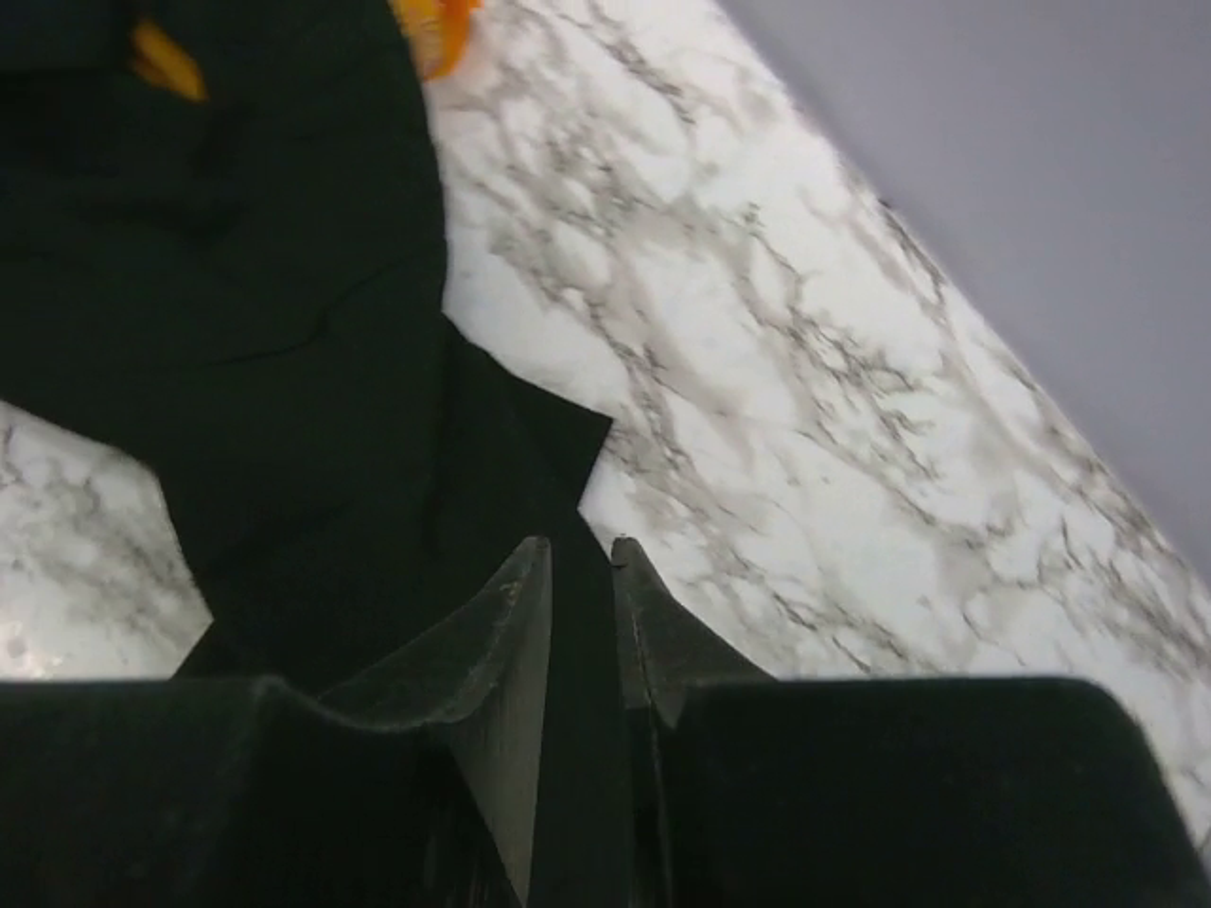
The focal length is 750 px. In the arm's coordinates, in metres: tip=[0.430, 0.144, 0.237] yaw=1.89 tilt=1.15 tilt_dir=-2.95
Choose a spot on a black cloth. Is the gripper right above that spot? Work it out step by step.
Black cloth: pixel (224, 263)
Where the gripper would land: (475, 614)
Gap right in the image ~ -0.116 m
Gap up in the image ~ 0.144 m
Image right, in the arm's axes = (cos(yaw), sin(yaw)) = (cos(1.89), sin(1.89)) = (-0.314, 0.949)
Image up, in the arm's axes = (-sin(yaw), cos(yaw)) = (-0.949, -0.314)
Move = gap right * image right + gap up * image up = -0.116 * (-0.314, 0.949) + 0.144 * (-0.949, -0.314) = (-0.100, -0.155) m
Target = tip + move = (0.430, 0.144) + (-0.100, -0.155) = (0.330, -0.011) m
Distance to move = sqrt((-0.100)**2 + (-0.155)**2) = 0.184 m
Lined up (within 0.02 m)? 0.184 >= 0.02, so no
